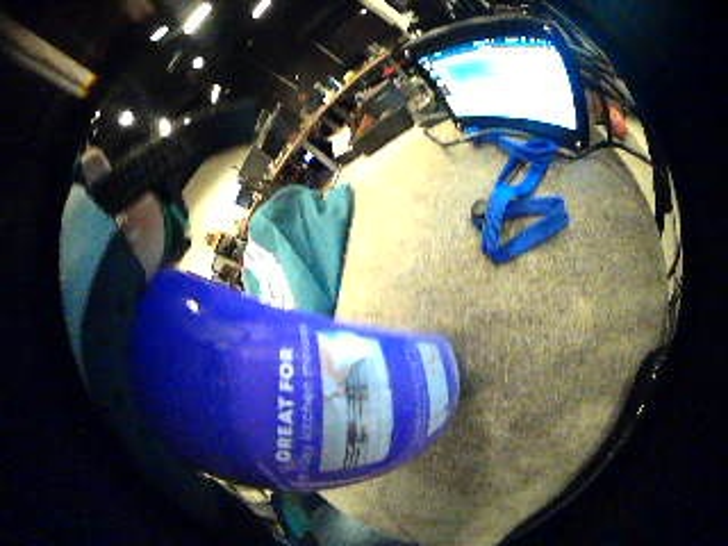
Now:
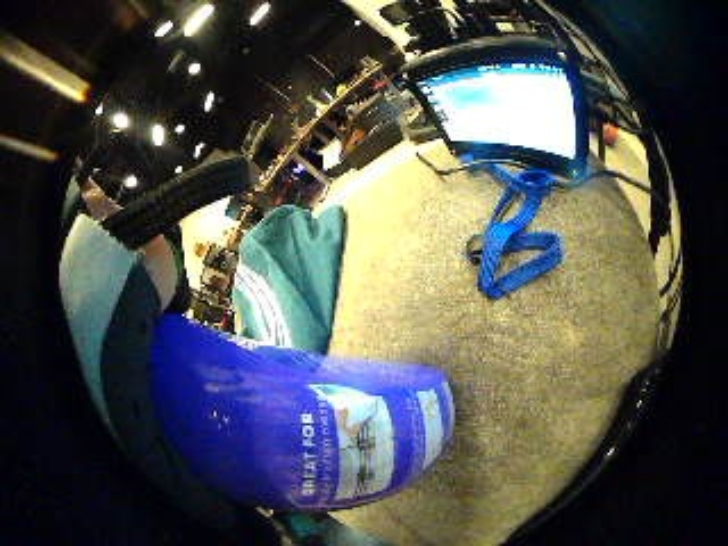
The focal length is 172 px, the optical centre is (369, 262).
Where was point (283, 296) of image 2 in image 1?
[290, 270]
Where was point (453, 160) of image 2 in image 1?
[459, 134]
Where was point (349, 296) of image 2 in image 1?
[355, 270]
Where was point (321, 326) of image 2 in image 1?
[327, 298]
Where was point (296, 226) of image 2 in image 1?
[304, 204]
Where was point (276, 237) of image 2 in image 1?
[284, 215]
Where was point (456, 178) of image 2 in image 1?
[461, 151]
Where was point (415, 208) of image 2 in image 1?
[421, 182]
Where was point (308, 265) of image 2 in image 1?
[315, 239]
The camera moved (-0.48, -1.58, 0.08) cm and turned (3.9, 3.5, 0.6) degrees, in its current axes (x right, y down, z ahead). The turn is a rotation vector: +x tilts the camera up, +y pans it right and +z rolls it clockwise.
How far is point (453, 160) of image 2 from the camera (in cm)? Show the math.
Same point in image 1: (459, 134)
Lens distortion: too large to triangulate
Depth ≈ 14.9 cm
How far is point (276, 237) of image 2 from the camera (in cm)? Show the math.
Same point in image 1: (284, 215)
Lens distortion: too large to triangulate
Depth ≈ 21.3 cm
